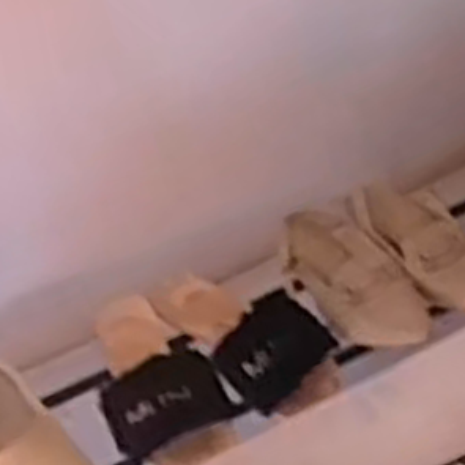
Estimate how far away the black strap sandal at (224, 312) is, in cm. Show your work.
Edge pixels: (183, 278), (317, 404)
True size ≈ 18.6 cm
Size in pixels = √((317 - 183)² + (404 - 278)²) = 184 px
Focal length ≈ 1170 px
Depth = focal length · true size / size in pixels = 1170 · 18.6 / 184 = 118.3 cm
